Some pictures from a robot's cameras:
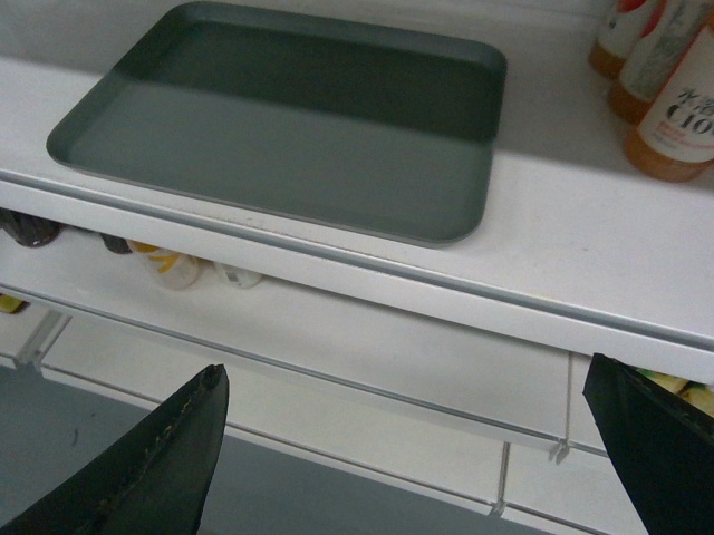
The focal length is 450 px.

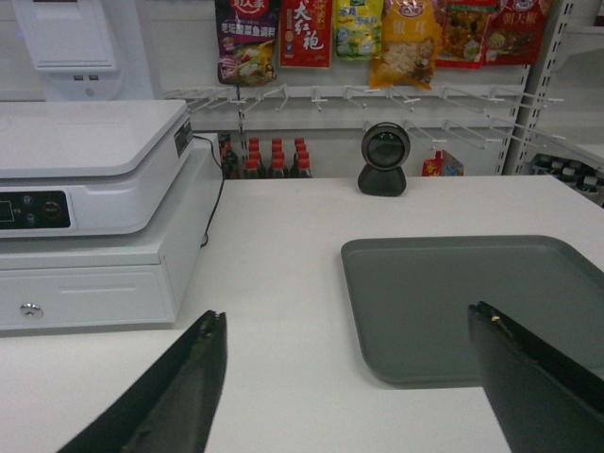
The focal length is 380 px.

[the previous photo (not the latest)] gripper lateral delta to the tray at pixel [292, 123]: left by 3 in
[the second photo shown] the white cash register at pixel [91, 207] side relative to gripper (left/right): left
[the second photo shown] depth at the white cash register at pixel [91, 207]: 14 in
